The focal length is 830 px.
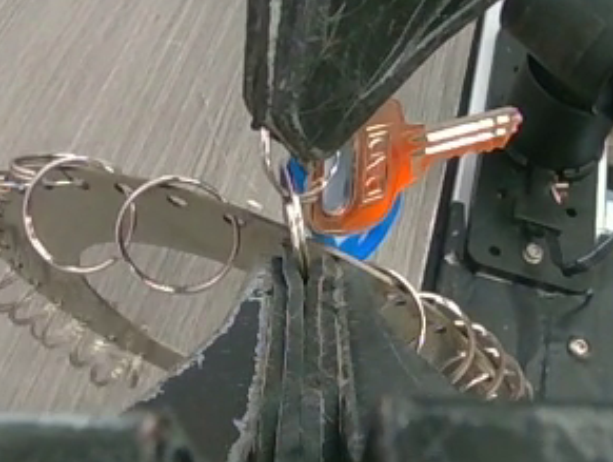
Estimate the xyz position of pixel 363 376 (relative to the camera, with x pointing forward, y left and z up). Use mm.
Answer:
(91, -6, -16)

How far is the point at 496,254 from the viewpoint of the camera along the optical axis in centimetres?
43.9

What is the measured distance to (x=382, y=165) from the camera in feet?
0.484

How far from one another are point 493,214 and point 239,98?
0.161 m

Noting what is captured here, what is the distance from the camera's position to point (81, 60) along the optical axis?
481 mm

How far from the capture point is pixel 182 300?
1.334 feet

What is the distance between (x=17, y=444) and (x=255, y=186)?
418 mm

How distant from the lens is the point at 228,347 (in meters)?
0.101

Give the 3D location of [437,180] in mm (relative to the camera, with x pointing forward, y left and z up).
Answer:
(471, -75, 29)

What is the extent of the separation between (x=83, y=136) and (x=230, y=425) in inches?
15.66

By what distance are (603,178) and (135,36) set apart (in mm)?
292

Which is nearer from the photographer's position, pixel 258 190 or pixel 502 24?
pixel 502 24

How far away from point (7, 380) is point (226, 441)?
332 millimetres

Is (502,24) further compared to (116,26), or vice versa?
(116,26)

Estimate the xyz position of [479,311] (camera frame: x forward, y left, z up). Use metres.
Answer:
(0.426, -0.089, -0.041)

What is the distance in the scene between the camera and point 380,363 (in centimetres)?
9.5

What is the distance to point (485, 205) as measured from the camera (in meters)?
0.452

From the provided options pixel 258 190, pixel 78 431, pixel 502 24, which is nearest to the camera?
pixel 78 431

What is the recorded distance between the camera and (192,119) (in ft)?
1.539

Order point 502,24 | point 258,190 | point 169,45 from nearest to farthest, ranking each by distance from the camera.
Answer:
point 502,24, point 258,190, point 169,45

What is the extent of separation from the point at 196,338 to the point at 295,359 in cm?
30.2

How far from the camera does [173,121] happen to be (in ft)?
1.529
